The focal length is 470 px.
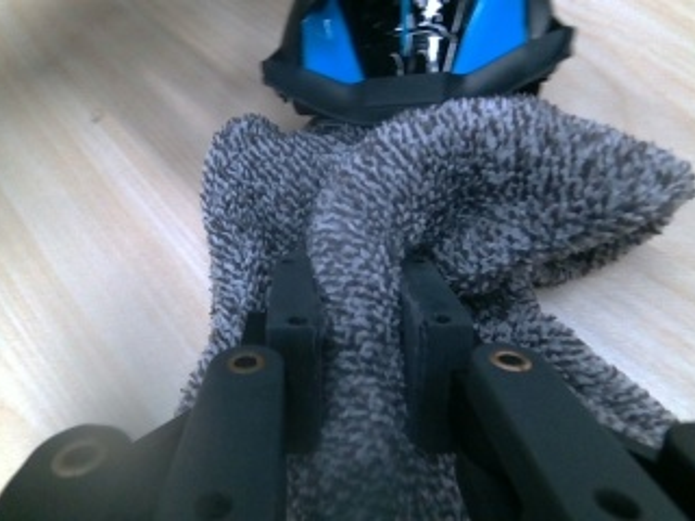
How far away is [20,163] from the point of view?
0.159m

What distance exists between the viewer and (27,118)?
166 mm

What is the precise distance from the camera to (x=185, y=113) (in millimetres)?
154

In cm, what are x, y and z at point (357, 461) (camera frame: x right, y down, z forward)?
(0.1, 3.0, 7.1)

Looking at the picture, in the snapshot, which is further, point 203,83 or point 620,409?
point 203,83

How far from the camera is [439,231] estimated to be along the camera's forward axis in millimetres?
92

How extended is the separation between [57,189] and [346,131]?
11.0 centimetres

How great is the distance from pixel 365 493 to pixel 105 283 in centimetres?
10.6

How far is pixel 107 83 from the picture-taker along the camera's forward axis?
16.5cm

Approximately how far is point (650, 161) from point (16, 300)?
0.551ft

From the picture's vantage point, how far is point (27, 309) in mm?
139

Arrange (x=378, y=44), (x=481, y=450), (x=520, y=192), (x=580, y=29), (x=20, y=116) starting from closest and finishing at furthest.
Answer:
(x=481, y=450) → (x=520, y=192) → (x=378, y=44) → (x=580, y=29) → (x=20, y=116)

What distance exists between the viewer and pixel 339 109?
0.313 feet

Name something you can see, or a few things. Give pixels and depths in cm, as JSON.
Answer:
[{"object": "grey speckled cloth", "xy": [455, 185], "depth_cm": 8.8}]

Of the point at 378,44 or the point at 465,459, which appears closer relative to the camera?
the point at 465,459

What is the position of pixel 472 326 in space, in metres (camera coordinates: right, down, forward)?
(0.018, 0.010, 0.071)

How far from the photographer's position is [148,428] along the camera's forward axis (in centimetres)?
12.1

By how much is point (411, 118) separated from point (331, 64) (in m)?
0.037
